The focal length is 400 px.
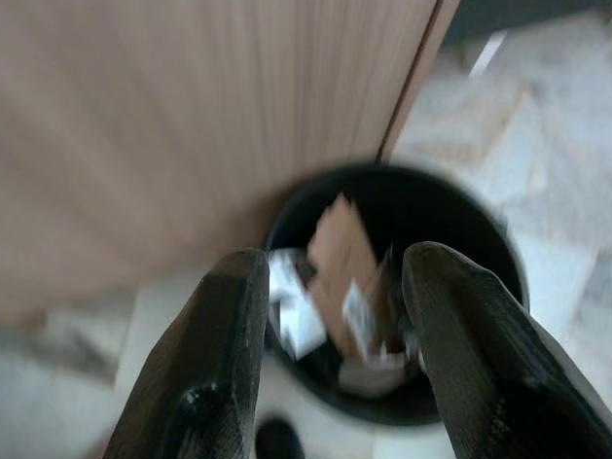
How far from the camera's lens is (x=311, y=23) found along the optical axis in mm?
275

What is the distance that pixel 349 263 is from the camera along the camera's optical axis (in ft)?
1.77

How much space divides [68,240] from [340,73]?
33.1cm

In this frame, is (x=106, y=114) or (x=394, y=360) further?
(x=394, y=360)

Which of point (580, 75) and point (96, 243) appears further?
point (580, 75)

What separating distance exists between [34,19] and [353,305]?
458mm

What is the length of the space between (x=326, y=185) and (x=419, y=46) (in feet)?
0.65

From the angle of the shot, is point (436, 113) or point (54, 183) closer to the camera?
point (54, 183)

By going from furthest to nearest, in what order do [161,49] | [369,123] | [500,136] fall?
[500,136]
[369,123]
[161,49]

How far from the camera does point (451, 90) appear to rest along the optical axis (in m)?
0.88

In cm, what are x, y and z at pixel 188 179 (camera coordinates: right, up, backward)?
(-11.9, 5.1, -40.4)

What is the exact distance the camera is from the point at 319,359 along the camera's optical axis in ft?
1.64

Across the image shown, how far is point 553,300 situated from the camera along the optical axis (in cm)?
73.5

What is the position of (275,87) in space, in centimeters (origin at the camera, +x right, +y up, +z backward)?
(-2.4, 11.6, -32.3)

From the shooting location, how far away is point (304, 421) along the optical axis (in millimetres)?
631

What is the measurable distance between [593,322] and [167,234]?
0.75 metres

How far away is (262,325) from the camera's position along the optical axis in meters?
0.09

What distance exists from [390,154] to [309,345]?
0.25 meters

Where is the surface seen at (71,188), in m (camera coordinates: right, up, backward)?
(-0.203, 0.036, -0.345)

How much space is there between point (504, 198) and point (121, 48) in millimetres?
770

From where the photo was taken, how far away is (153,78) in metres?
0.27

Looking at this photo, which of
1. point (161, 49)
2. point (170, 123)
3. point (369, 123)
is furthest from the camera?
point (369, 123)

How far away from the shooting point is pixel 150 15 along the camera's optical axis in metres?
0.22
